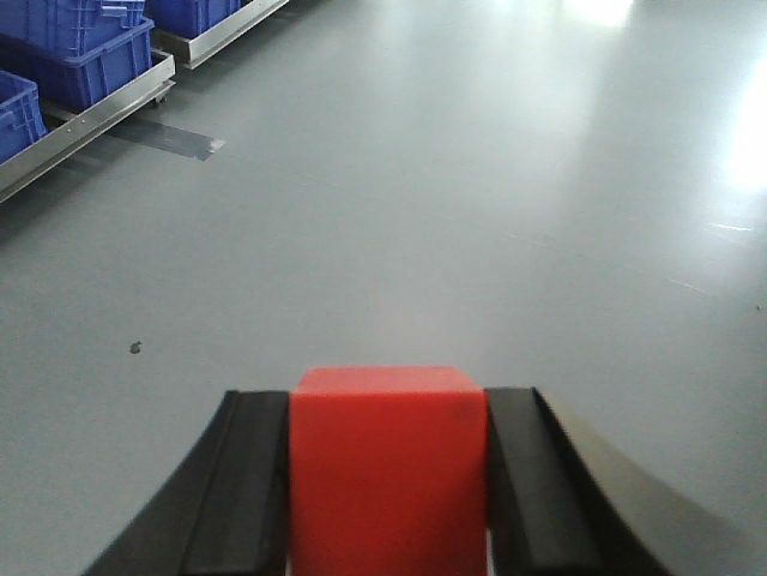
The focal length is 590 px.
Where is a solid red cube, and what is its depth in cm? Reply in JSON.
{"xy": [387, 441], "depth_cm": 10.3}
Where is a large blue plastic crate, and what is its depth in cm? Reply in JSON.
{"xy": [67, 29], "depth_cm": 158.7}
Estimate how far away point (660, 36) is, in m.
2.716
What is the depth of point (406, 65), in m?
2.475
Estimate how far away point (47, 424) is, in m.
1.225
